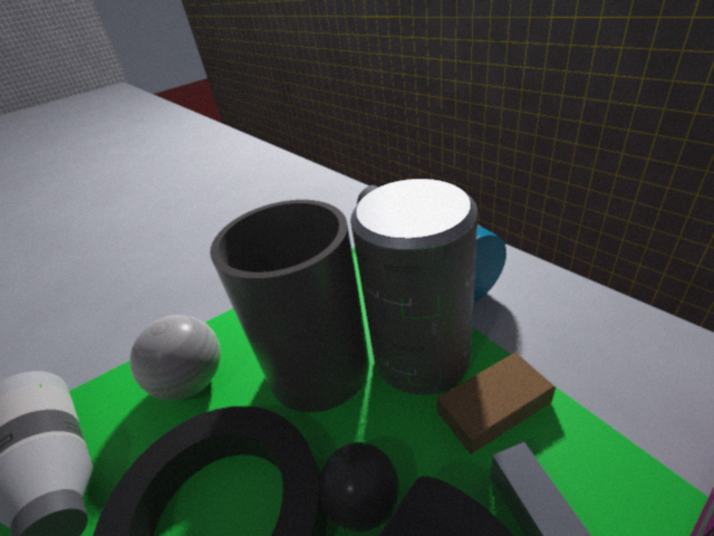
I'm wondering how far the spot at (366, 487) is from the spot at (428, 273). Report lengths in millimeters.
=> 103 mm
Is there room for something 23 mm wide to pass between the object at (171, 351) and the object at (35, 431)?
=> yes
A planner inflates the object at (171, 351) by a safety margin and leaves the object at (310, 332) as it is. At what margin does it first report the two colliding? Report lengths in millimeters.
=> 28 mm
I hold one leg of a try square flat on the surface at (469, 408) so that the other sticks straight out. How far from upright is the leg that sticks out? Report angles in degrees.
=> 0 degrees
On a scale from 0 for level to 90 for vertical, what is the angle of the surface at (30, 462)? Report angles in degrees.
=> 28 degrees
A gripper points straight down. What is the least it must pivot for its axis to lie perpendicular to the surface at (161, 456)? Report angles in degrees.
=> 0 degrees
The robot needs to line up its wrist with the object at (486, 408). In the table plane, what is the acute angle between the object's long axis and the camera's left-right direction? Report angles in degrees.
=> 28 degrees
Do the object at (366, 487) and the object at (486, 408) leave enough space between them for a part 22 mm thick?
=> yes
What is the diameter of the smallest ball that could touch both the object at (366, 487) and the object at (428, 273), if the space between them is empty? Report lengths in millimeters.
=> 49 mm
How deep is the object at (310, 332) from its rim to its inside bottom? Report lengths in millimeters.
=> 112 mm
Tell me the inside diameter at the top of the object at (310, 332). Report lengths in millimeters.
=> 67 mm
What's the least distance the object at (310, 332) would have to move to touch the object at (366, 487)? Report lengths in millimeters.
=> 41 mm
